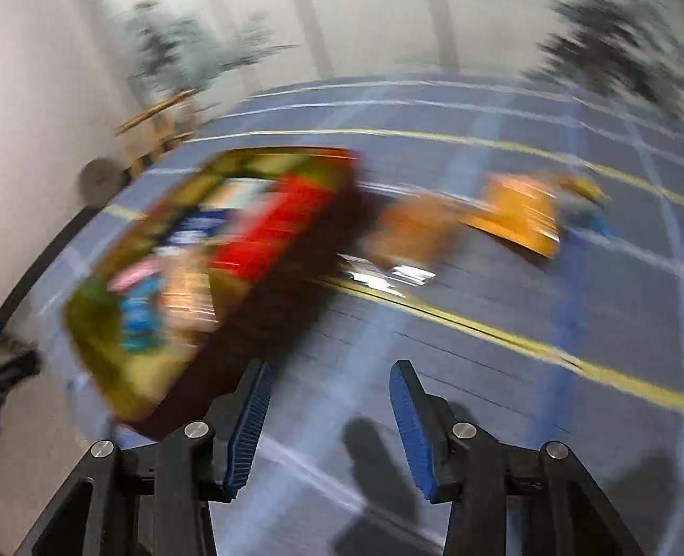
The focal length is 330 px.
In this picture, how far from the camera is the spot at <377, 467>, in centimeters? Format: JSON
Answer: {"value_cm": 13.2}
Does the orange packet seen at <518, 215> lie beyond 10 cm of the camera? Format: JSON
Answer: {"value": true}
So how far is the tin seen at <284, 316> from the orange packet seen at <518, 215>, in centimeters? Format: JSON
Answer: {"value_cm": 16.0}
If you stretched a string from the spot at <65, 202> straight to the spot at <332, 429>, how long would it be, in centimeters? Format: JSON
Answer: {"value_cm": 325.9}
